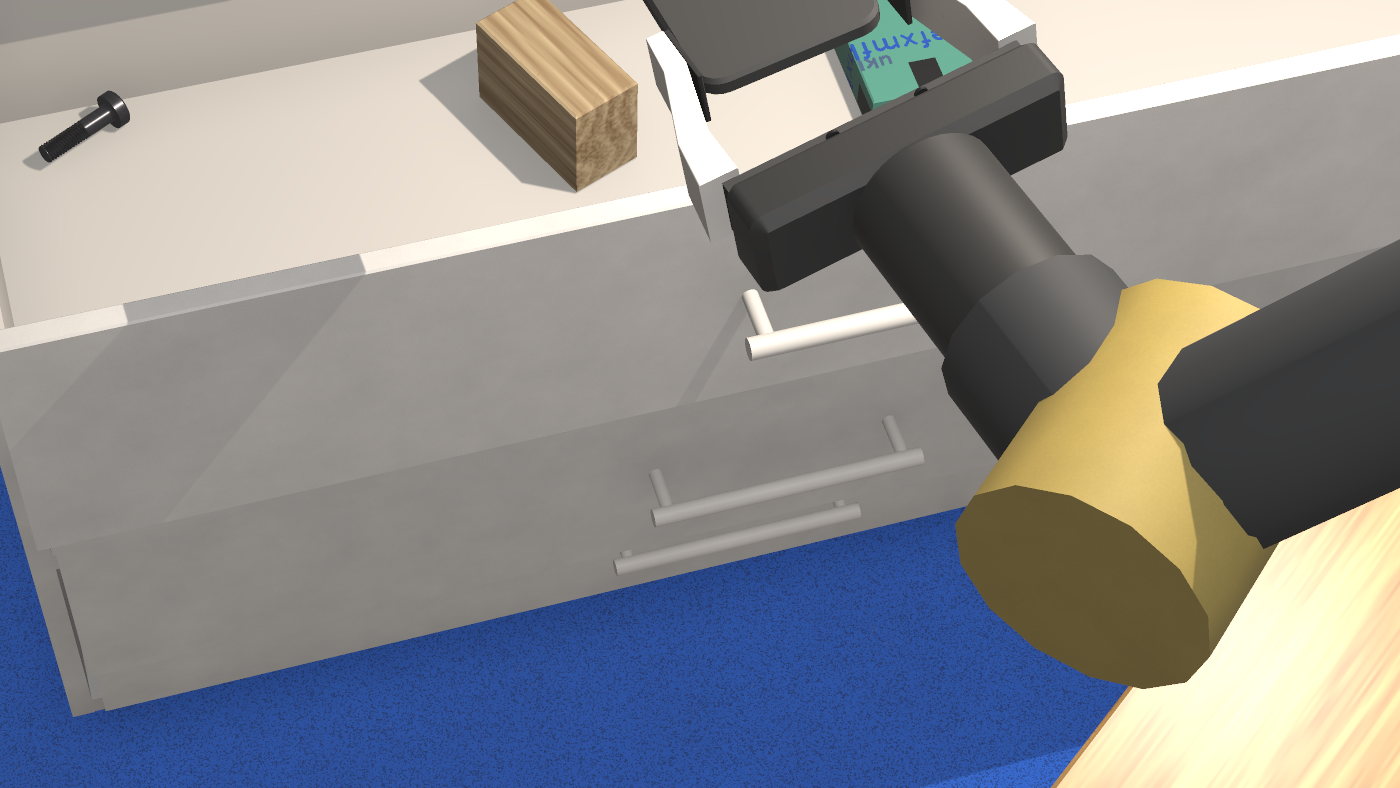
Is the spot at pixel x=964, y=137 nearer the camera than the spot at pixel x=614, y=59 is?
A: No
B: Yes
B

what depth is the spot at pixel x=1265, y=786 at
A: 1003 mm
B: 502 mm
A

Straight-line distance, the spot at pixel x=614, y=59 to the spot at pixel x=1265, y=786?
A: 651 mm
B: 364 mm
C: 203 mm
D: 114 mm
A

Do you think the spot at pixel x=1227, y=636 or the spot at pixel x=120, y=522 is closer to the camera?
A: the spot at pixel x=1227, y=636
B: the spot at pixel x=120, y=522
A

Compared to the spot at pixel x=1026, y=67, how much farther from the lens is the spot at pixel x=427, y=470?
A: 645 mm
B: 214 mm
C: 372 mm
A

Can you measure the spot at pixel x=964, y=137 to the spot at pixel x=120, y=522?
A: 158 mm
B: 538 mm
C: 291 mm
B

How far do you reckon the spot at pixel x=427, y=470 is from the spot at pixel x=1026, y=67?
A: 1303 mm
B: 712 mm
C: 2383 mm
B

